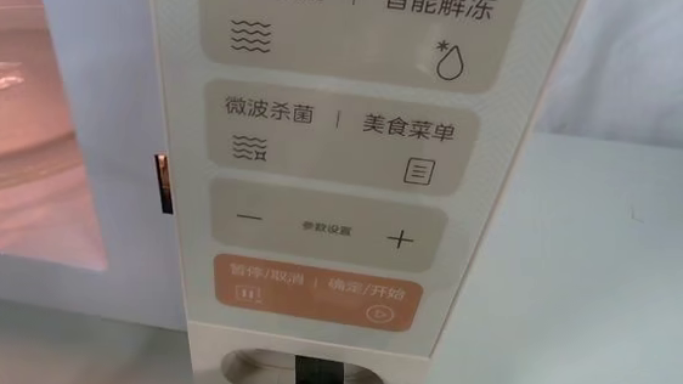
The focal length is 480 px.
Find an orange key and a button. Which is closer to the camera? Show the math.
Orange key: pixel (316, 294), depth ≈ 13.7 cm
Button: pixel (270, 371), depth ≈ 17.4 cm
Compare the depths: 13.7 < 17.4
Closer to the camera: orange key
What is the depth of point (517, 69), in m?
0.090
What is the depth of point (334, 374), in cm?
15.1
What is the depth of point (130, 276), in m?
0.184
